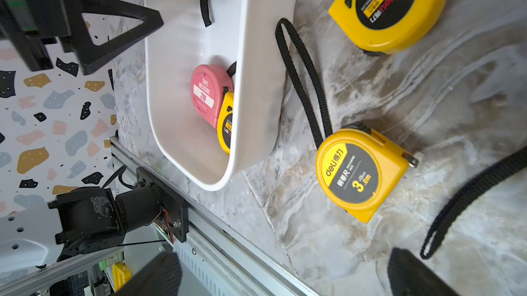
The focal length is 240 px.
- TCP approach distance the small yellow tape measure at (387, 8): 9 centimeters
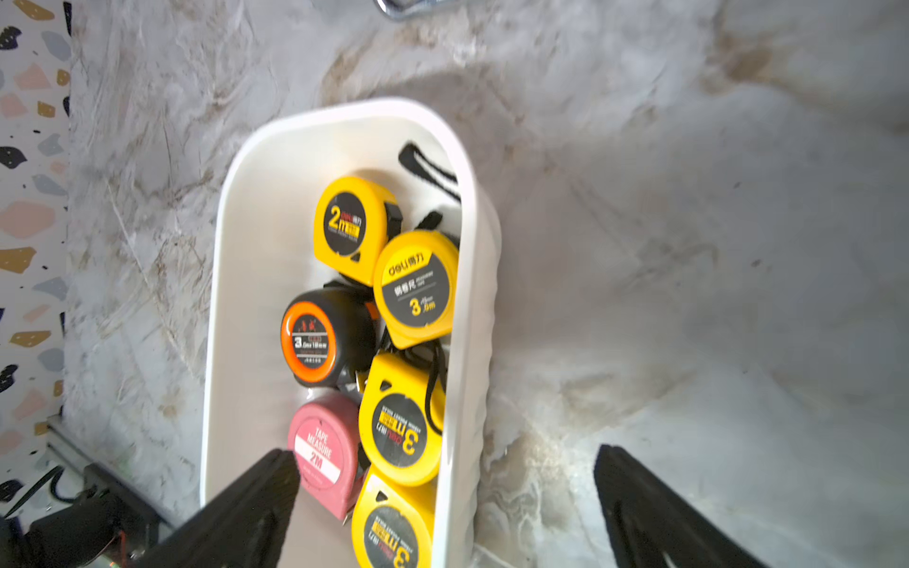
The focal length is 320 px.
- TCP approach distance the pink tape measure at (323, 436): 8 centimeters
